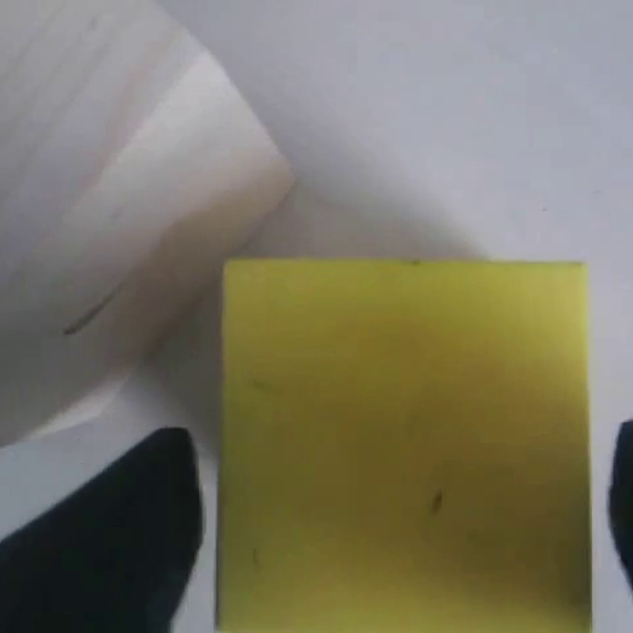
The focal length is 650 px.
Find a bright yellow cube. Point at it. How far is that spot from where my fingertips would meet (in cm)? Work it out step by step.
Where the fingertips would meet: at (405, 474), depth ≈ 12.0 cm
Bright yellow cube: at (406, 454), depth ≈ 10.6 cm
Forward = object depth − fingertip depth = 10.6 − 12.0 = -1.4 cm
Right of the fingertips ≈ 0.0 cm
Down from the fingertips ≈ -0.7 cm
Distance = √(forward² + right² + down²) = √((-1.4)² + 0.0² + (-0.7)²) = 1.6 cm
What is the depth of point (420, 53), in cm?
17.6
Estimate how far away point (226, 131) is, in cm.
11.9
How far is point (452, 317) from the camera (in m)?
0.108
